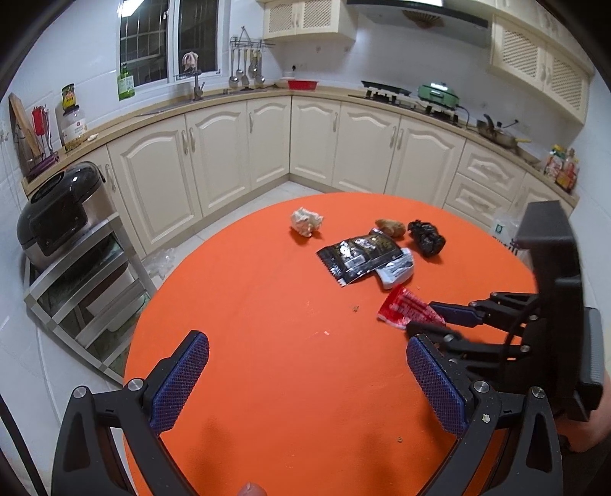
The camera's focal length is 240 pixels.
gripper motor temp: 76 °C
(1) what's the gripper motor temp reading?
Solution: The gripper motor temp reads 76 °C.
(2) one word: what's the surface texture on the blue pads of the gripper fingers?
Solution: Bumpy
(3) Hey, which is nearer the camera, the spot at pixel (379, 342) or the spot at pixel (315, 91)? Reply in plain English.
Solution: Closer: the spot at pixel (379, 342)
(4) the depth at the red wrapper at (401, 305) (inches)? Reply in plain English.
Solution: It's 10.1 inches away.
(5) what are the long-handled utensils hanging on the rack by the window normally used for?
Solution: They're normally used for stirring, scooping and serving food while cooking.
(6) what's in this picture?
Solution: A kitchen with cream cabinets and an orange round table holding crumpled wrappers and other bits of trash, with black gripper fingers in the foreground and another gripper at the right holding a red wrapper.
